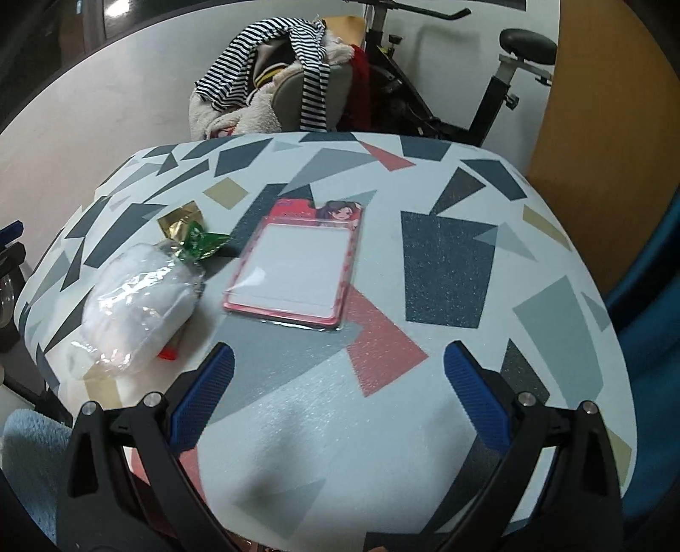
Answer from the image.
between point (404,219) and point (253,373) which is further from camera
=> Point (404,219)
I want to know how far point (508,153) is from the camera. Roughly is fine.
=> Approximately 829 millimeters
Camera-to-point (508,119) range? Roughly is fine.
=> Approximately 745 millimeters
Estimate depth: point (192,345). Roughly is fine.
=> Approximately 183 millimeters
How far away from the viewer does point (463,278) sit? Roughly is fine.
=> Approximately 216 millimeters
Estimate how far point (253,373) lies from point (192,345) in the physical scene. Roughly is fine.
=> Approximately 62 millimeters
